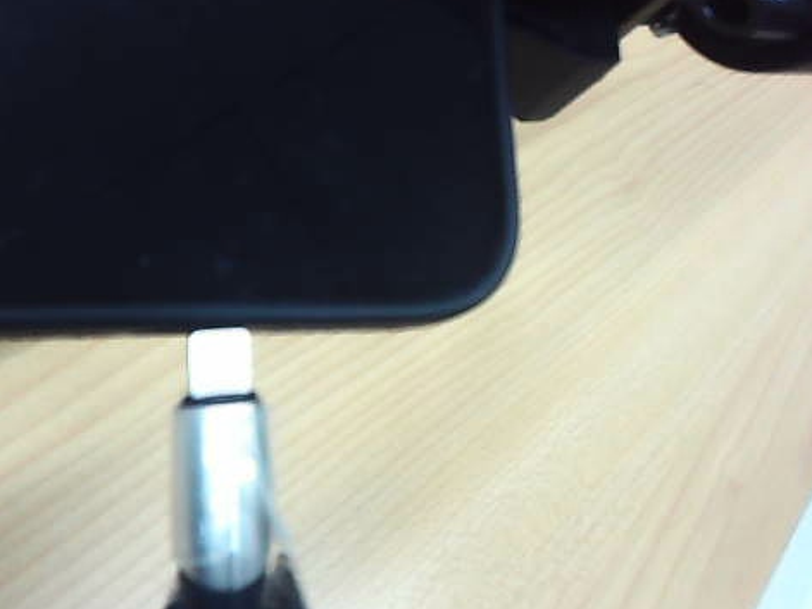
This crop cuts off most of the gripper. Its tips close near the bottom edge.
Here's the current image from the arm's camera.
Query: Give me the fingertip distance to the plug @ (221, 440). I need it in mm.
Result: 24
